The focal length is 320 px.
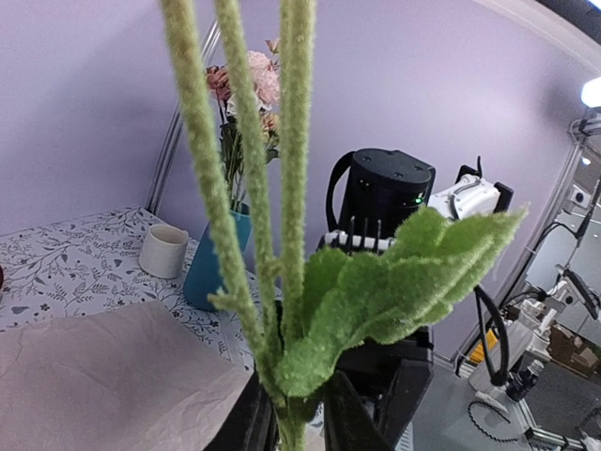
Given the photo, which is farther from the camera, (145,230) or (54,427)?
(145,230)

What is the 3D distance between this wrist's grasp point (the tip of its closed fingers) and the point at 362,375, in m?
0.09

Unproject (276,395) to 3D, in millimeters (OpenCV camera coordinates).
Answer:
(-6, 49, 82)

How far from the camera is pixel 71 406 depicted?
0.918 ft

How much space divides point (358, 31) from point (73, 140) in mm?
723

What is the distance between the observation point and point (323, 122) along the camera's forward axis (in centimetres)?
77.3

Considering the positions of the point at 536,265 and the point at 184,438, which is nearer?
the point at 184,438

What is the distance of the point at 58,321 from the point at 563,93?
3.887 ft

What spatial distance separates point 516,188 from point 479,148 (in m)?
0.14

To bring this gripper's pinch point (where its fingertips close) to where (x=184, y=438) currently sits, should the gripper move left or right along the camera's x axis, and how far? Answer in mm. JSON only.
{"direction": "left", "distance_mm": 142}

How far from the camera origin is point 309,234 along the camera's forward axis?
826 mm

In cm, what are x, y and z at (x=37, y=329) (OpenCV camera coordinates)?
(-37.8, 15.6, 33.9)

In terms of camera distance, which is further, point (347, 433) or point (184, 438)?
point (184, 438)

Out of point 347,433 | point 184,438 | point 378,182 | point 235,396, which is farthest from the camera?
point 235,396

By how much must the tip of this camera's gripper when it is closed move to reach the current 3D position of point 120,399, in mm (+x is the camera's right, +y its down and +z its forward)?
(-230, 180, 234)

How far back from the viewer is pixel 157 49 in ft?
2.14

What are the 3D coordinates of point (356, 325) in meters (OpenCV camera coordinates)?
(0.016, 0.028, 0.082)

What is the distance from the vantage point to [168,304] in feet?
1.85

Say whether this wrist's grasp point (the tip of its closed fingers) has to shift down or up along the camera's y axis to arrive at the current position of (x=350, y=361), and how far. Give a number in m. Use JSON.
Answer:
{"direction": "down", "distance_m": 0.024}

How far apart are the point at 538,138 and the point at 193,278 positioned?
0.87 metres

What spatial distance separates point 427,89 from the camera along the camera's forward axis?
692mm

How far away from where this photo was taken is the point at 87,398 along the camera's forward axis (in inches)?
11.93

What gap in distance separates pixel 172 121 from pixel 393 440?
3.050 feet

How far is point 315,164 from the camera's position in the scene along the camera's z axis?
2.612 feet

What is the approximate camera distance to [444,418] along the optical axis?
0.54m

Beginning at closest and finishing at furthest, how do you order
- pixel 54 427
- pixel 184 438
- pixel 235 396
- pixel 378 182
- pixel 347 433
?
pixel 347 433, pixel 378 182, pixel 54 427, pixel 184 438, pixel 235 396

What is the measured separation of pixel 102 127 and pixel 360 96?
0.62 m
